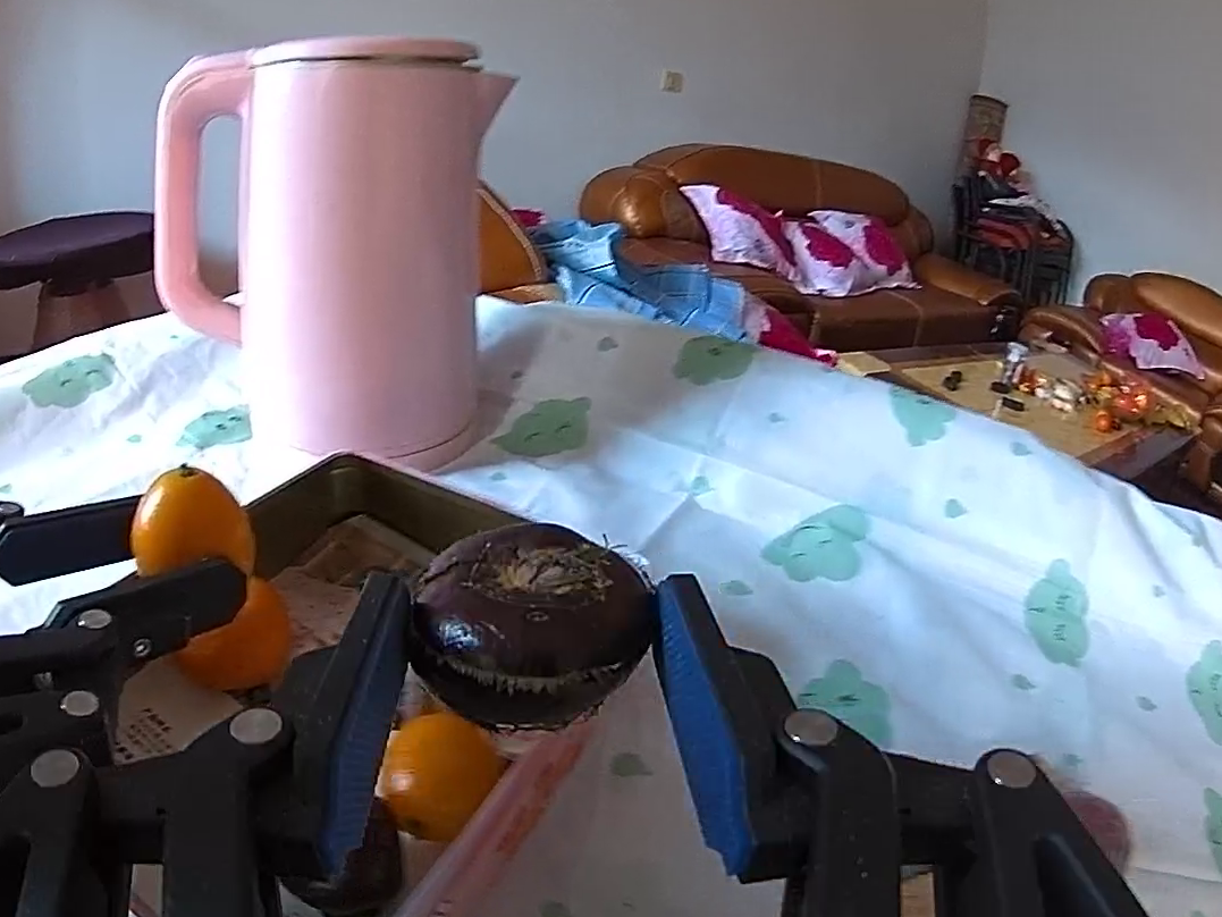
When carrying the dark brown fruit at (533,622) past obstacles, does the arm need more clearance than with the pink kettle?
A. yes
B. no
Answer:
B
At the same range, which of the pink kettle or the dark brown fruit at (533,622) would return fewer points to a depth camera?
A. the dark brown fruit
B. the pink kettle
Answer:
A
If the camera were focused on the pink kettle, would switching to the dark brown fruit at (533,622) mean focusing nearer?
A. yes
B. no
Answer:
A
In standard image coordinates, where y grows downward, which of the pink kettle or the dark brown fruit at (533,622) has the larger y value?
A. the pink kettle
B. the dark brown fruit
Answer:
B
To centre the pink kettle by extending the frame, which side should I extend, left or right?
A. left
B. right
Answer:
A
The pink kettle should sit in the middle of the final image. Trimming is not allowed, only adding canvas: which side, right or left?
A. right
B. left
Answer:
B
